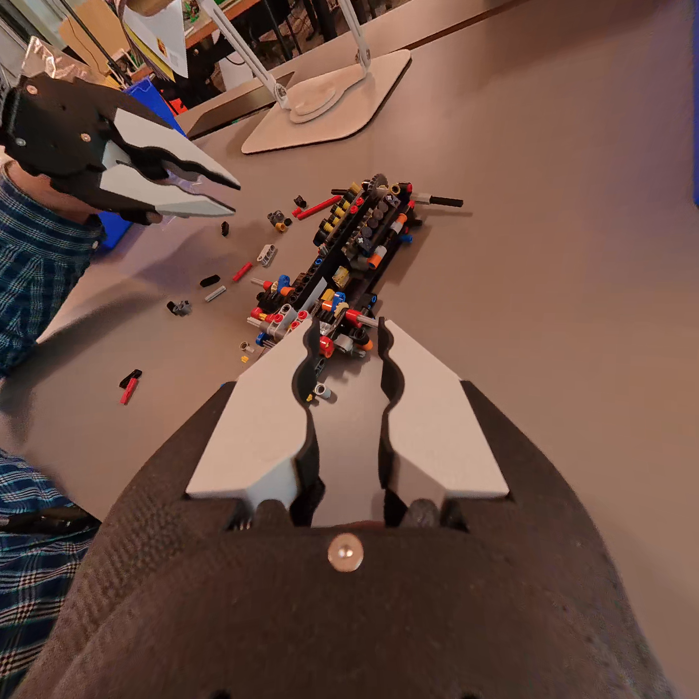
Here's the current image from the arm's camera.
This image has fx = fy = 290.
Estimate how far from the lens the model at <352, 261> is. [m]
0.218
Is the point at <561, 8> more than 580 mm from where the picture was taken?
No
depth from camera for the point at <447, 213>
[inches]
8.7
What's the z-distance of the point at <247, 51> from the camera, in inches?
14.9
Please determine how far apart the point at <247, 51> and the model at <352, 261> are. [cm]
38.1
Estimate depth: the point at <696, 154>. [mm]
159
